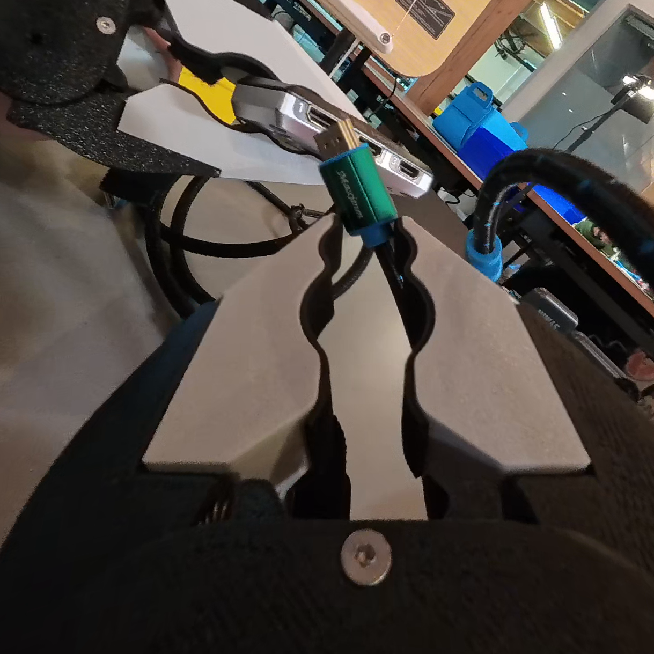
[request] Does the surface at [457, 364] or the green hdmi plug near [357, 188] sit farther from the camera?
[reply] the green hdmi plug near [357, 188]
[request] Does the switch near [301, 110] or the surface at [132, 240] sit farther from the camera?
[reply] the surface at [132, 240]
[request] Does the surface at [159, 19] or the surface at [424, 122] sit farther from the camera?
[reply] the surface at [424, 122]
[request] Does the surface at [56, 294] or the surface at [415, 528] sit farther from the camera?
[reply] the surface at [56, 294]
[request] How far is the switch near [301, 110] to the green hdmi plug near [357, 188]? No need to be exact. Don't use digits.
[reply] two inches
